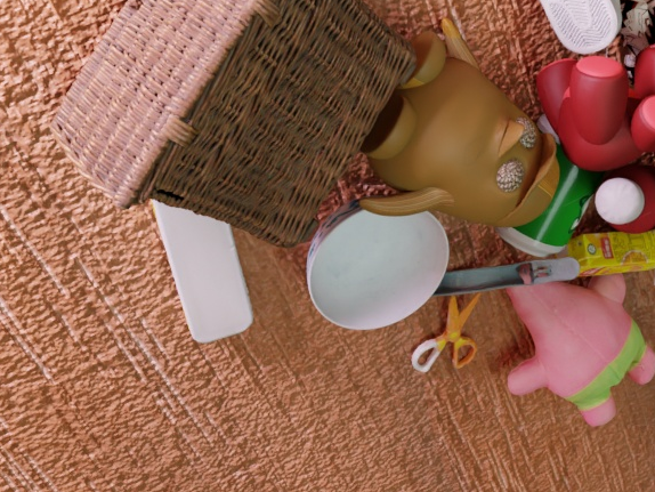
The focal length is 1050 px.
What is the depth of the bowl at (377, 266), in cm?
104.2
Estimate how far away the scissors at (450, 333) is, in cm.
116.9
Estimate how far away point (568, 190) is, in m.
1.052
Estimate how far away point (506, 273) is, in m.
1.074
